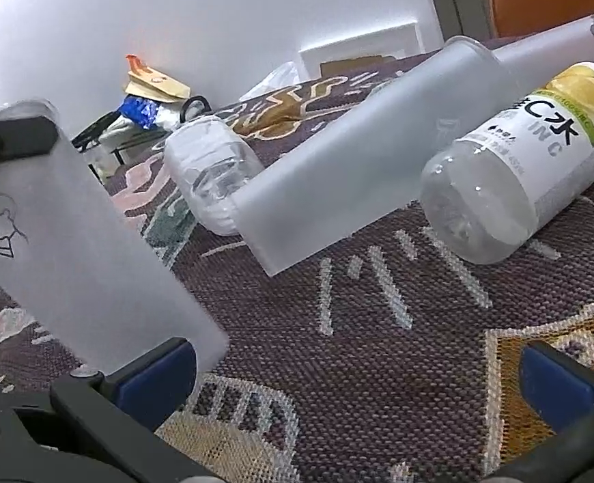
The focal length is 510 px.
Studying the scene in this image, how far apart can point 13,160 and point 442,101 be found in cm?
23.3

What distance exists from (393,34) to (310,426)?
1.704m

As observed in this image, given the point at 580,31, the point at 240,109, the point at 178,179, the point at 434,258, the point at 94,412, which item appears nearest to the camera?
the point at 94,412

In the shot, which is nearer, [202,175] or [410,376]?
[410,376]

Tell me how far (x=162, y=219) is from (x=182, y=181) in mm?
87

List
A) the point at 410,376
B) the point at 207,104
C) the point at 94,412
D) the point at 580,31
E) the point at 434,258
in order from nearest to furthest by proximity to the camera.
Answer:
1. the point at 94,412
2. the point at 410,376
3. the point at 434,258
4. the point at 580,31
5. the point at 207,104

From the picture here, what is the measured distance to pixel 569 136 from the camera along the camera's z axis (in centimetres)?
21.8

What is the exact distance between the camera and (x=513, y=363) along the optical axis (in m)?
0.189

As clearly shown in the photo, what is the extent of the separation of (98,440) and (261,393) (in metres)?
0.170

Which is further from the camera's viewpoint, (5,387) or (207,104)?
(207,104)

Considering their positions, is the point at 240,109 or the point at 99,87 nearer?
the point at 240,109

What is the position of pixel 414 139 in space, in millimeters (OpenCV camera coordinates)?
(69, -60, 289)

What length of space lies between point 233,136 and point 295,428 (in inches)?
9.19

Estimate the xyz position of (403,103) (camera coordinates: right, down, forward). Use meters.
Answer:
(0.063, -0.083, 0.293)

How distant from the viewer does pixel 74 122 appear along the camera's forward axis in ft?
7.746

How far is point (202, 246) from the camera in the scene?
37.5 cm

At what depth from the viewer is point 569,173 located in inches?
8.63

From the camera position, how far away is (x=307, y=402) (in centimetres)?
21.8

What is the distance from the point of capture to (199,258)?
364 mm

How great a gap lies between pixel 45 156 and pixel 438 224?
0.627ft

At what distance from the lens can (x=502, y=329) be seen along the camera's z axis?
0.677 ft

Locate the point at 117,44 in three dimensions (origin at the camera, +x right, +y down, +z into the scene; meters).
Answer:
(-0.809, -0.855, 2.031)

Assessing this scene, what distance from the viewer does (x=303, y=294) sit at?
0.937 feet
